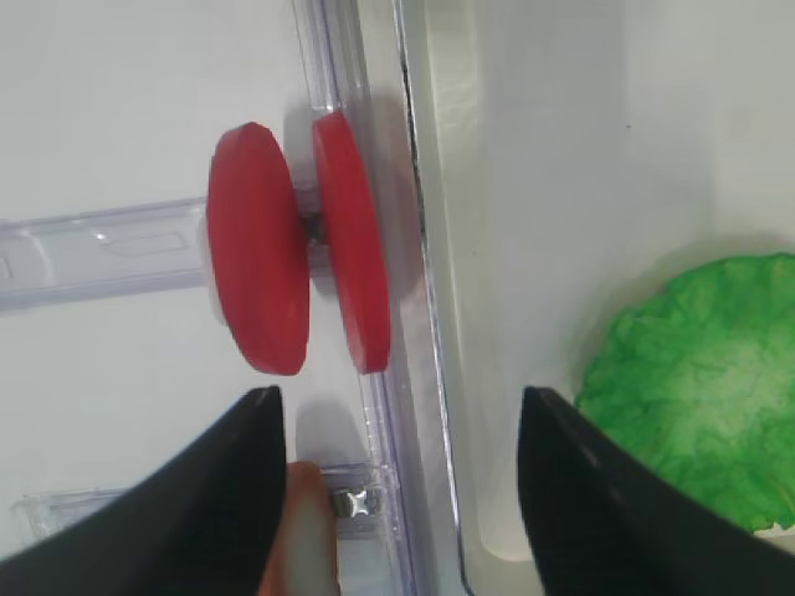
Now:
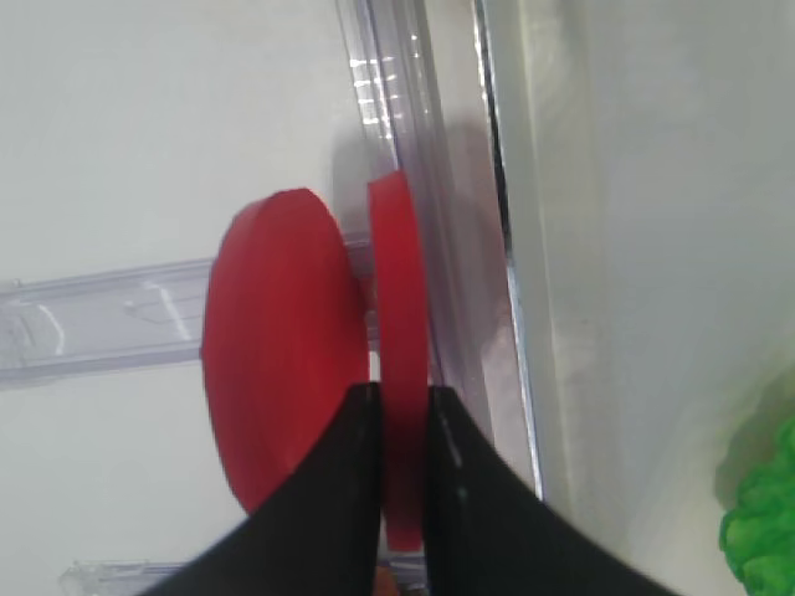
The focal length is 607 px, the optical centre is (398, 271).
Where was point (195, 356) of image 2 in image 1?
[159, 287]
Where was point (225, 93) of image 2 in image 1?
[201, 65]
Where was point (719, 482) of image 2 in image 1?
[575, 381]
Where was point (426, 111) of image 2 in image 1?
[358, 85]
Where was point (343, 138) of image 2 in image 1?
[293, 104]
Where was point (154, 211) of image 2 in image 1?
[134, 159]
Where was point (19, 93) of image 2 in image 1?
[25, 58]
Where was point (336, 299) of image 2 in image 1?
[288, 219]
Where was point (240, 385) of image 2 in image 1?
[232, 237]
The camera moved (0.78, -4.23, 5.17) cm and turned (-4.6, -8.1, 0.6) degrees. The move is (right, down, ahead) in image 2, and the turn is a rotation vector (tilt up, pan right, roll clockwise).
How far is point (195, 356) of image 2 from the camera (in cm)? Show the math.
In image 1: (159, 287)
Lens distortion: small
Without the rotation = (159, 287) rotated by (4.6, 8.1, -0.6) degrees = (253, 240)
Parallax in y = 240 − 356 = -116 px
Pixels from centre = 240 − 271 = -31 px
Depth = (focal length × move down − pixels from centre × move ahead) / parallax = (607 × (-4.23) − (-31) × 5.17) / (-116) = (-2567.61 − (-160.27)) / (-116) = -2407.34 / (-116) = 20.8 cm
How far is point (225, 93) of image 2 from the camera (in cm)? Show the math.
In image 1: (201, 65)
Lens distortion: small
Without the rotation = (201, 65) rotated by (4.6, 8.1, -0.6) degrees = (285, 19)
Parallax in y = 19 − 93 = -74 px
Pixels from centre = 19 − 271 = -252 px
Depth = (focal length × move down − pixels from centre × move ahead) / parallax = (607 × (-4.23) − (-252) × 5.17) / (-74) = (-2567.61 − (-1302.84)) / (-74) = -1264.77 / (-74) = 17.1 cm
